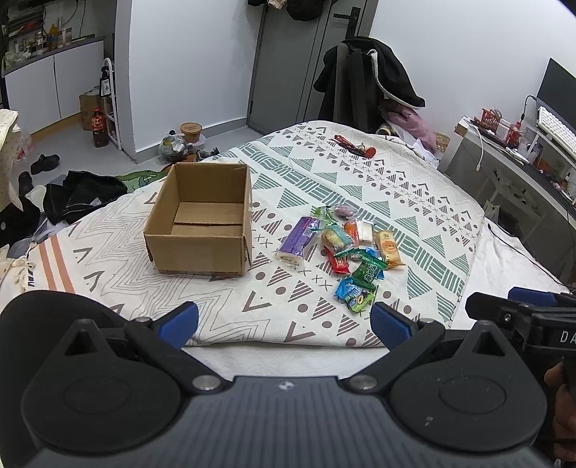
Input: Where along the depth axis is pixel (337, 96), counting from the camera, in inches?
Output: 39.2 in
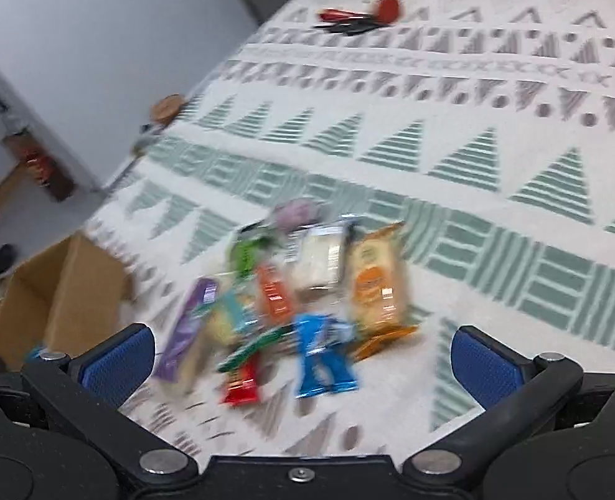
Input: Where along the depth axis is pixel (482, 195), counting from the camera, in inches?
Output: 14.3 in
